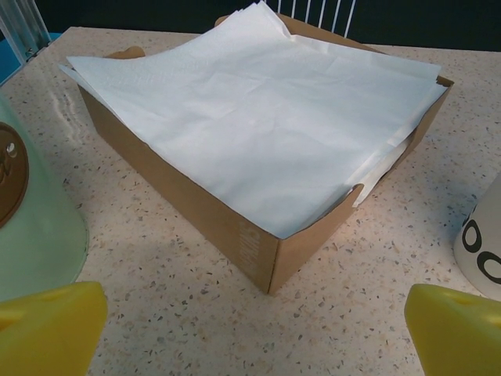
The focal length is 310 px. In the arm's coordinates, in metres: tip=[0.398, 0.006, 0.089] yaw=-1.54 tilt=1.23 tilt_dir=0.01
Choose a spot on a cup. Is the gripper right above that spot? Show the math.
Cup: at (477, 244)
Going straight down, the gripper lands at: (245, 365)
Gap right in the picture ≈ 0.130 m
Gap up in the picture ≈ 0.057 m
Picture right, in the arm's axes = (cos(yaw), sin(yaw)) = (cos(-1.54), sin(-1.54)) = (0.031, -1.000)
Picture up, in the arm's axes = (-sin(yaw), cos(yaw)) = (1.000, 0.031)
Move = gap right × picture right + gap up × picture up = 0.130 × (0.031, -1.000) + 0.057 × (1.000, 0.031) = (0.061, -0.128) m
Target = tip + move = (0.398, 0.006) + (0.061, -0.128) = (0.459, -0.122) m
Distance to move = √(0.061² + (-0.128)²) = 0.142 m
Lined up (within 0.02 m)? 0.142 ≥ 0.02, so no
